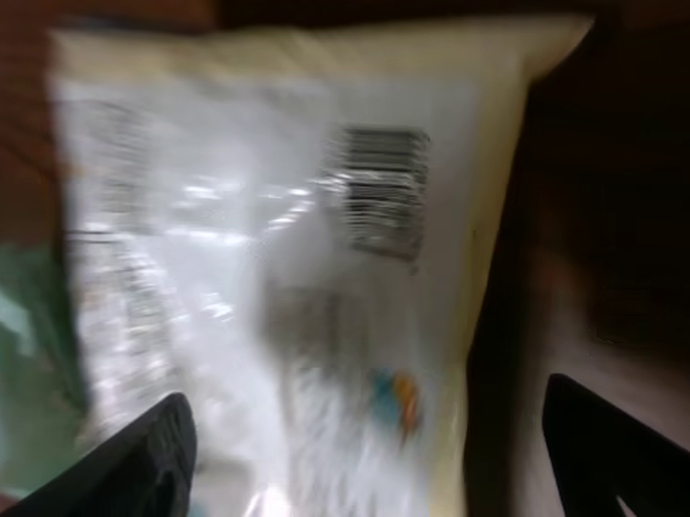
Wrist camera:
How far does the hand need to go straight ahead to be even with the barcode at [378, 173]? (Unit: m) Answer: 0.011 metres.
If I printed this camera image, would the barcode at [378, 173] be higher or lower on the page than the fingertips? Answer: Higher.
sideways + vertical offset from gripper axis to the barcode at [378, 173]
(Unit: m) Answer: Right by 0.004 metres and up by 0.050 metres.
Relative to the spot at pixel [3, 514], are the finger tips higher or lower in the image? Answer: Higher.
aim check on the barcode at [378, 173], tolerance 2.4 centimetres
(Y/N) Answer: N.
